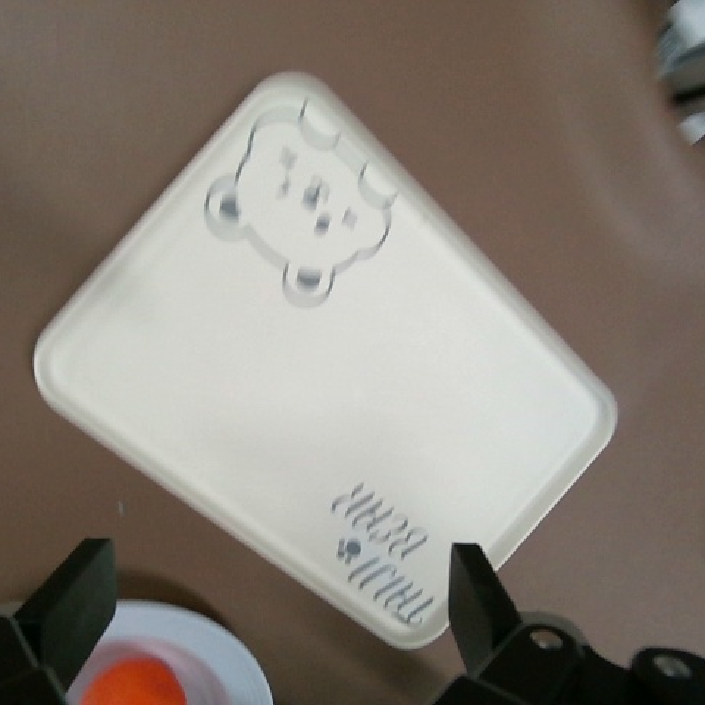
<question>Does the tray at (329, 369) have a width larger than 0.74m? True or false?</question>
<answer>False.</answer>
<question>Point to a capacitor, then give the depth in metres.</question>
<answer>Can't see any capacitor.</answer>
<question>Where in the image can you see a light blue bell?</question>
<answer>Can't see any light blue bell.</answer>
<question>Guess how far the orange is from the lens. Answer in metres.</question>
<answer>0.382m.</answer>
